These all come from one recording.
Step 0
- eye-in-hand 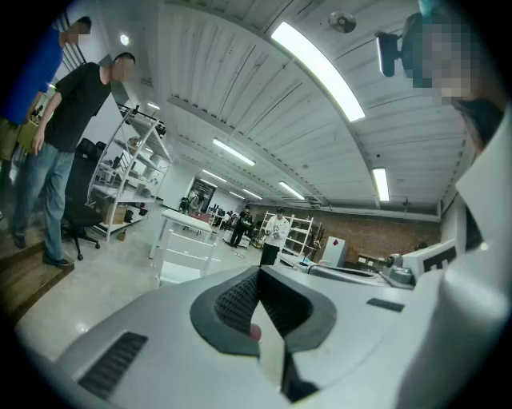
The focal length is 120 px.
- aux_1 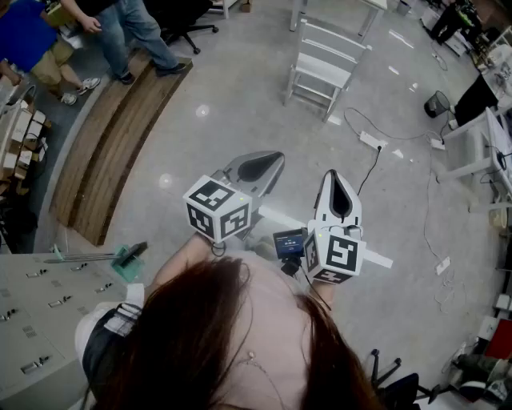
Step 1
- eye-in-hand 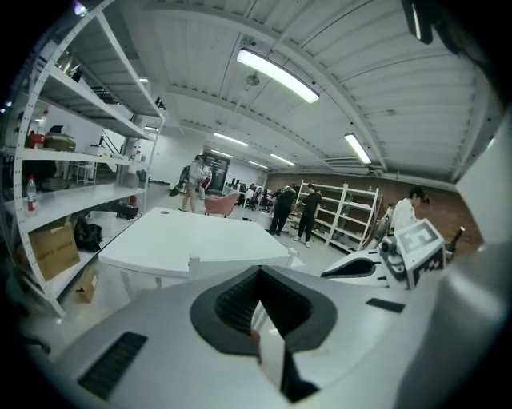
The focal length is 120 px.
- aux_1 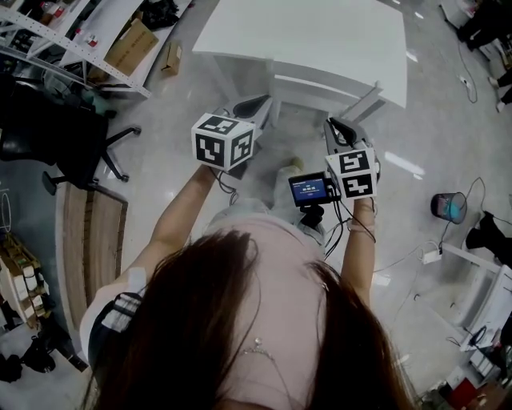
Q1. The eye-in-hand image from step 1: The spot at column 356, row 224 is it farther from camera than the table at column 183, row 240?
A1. yep

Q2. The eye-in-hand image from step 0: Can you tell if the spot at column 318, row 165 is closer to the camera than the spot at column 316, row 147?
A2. nope

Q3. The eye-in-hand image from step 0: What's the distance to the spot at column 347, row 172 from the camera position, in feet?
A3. The depth is 8.0 feet.

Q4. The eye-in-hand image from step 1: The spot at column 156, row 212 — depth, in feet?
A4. The camera is 2.1 feet from the spot at column 156, row 212.

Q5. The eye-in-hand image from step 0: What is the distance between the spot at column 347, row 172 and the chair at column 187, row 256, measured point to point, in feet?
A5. 11.0 feet

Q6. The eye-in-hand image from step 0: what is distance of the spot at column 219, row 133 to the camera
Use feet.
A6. Roughly 9.5 feet from the viewpoint.

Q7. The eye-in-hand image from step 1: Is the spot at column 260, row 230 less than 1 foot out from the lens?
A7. nope

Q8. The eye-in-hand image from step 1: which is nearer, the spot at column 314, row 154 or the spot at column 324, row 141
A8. The spot at column 324, row 141 is nearer the lens.

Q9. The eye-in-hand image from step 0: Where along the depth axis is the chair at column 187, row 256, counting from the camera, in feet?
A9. The chair at column 187, row 256 sits about 2.6 feet away.

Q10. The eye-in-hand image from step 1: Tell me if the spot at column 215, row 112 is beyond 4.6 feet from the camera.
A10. yep

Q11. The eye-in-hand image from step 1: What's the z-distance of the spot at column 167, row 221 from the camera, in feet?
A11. Roughly 1.9 feet from the viewpoint.

